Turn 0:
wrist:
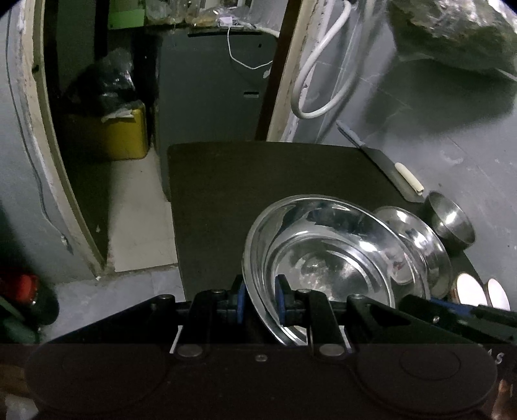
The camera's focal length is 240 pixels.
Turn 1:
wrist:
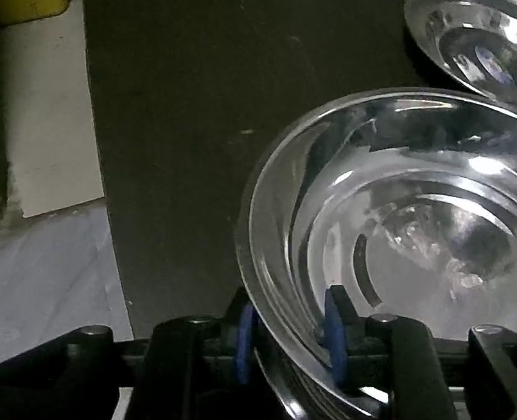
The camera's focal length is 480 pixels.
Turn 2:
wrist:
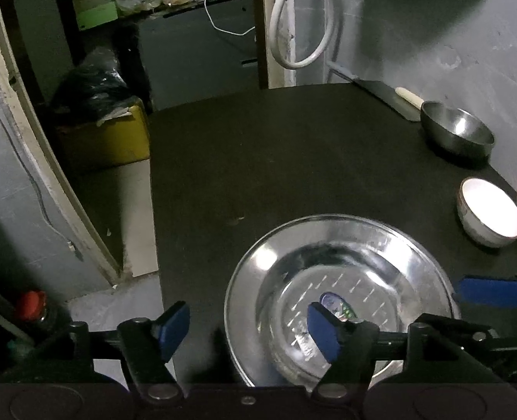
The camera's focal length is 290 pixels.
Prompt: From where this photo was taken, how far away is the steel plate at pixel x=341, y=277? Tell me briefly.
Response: Close to 0.199 m.

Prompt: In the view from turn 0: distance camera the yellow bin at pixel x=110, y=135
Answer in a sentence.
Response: I'd say 1.241 m.

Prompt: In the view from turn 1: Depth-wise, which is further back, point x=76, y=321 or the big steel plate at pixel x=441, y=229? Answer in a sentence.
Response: The more distant is point x=76, y=321.

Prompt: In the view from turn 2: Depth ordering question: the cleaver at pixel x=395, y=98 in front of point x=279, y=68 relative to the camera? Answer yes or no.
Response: yes

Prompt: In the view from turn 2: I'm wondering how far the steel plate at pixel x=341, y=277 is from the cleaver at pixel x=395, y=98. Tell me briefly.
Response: roughly 0.450 m

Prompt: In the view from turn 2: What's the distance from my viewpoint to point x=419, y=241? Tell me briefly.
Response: Estimated at 0.253 m.

